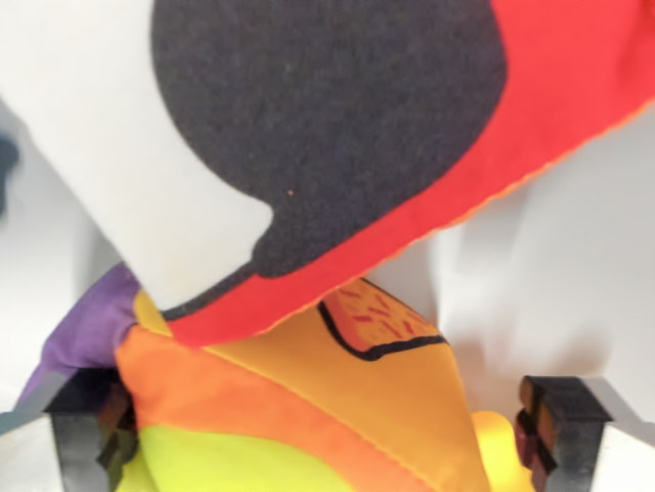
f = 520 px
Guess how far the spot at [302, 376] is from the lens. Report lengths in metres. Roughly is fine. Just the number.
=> 0.09
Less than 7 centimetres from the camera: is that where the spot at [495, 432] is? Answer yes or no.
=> no
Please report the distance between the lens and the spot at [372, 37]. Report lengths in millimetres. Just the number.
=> 61
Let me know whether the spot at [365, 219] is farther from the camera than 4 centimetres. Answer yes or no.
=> yes
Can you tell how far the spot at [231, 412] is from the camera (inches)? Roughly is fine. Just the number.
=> 4
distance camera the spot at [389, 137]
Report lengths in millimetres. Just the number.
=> 64
